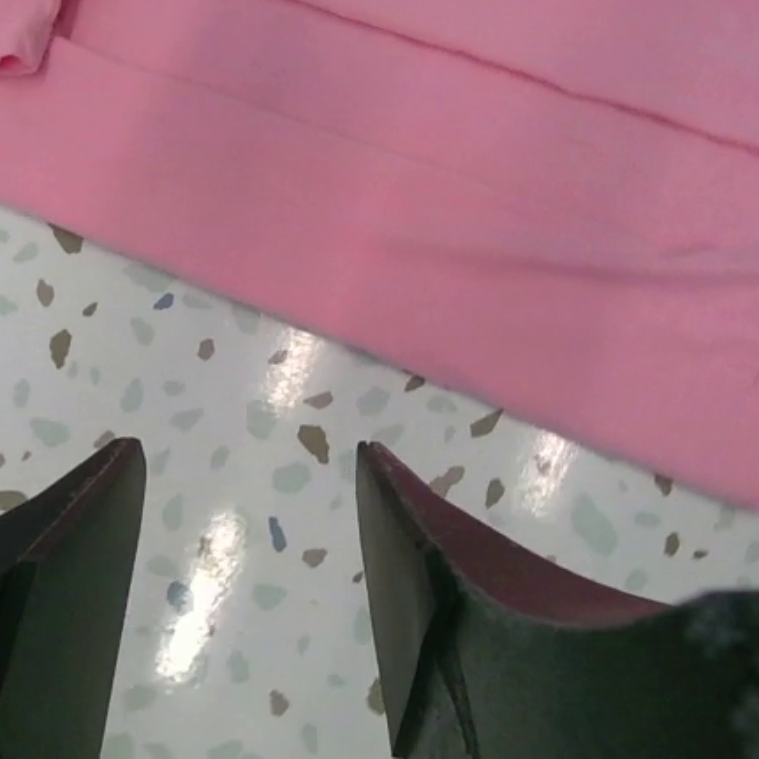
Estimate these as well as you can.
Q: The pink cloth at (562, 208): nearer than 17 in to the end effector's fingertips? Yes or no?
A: yes
